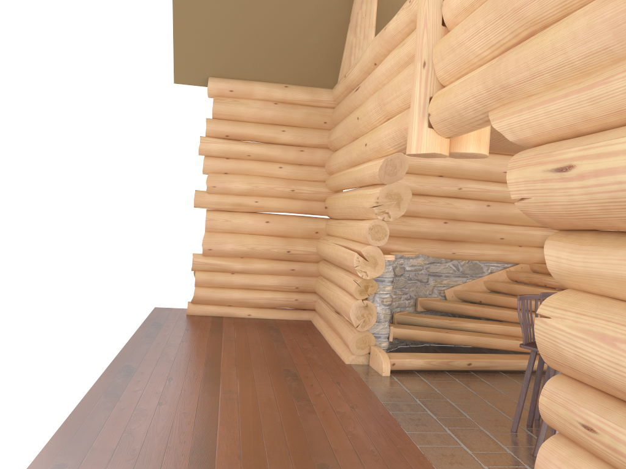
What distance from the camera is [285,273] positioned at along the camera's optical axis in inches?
404

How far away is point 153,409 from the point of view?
17.0ft

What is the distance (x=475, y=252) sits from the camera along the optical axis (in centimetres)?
883

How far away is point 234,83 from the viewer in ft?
32.5

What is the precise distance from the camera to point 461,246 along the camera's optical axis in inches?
348

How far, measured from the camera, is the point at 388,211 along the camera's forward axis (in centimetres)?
704

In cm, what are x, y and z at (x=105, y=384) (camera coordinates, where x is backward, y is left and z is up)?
(-580, 222, -160)

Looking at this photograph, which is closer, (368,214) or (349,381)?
(349,381)

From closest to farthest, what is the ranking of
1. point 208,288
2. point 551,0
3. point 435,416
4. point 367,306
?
1. point 551,0
2. point 435,416
3. point 367,306
4. point 208,288

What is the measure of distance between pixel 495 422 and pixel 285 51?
707 centimetres

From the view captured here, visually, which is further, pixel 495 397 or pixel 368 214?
pixel 368 214

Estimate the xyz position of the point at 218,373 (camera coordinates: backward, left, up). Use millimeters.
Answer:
(-6516, 1136, -1661)

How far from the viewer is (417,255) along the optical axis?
28.5 ft

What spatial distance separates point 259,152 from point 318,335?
3.46 meters

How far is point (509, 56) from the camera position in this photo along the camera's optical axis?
3.55 m

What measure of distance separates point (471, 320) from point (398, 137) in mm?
3589

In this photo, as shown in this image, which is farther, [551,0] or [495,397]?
[495,397]

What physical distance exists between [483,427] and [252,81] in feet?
23.7

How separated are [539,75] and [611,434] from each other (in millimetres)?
2008

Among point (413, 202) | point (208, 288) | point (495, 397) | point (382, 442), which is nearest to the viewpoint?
point (382, 442)

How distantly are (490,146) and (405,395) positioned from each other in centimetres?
337

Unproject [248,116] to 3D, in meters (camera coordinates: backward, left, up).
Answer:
(-9.98, 1.18, 2.16)

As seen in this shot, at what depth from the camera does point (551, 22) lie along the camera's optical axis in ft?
10.9
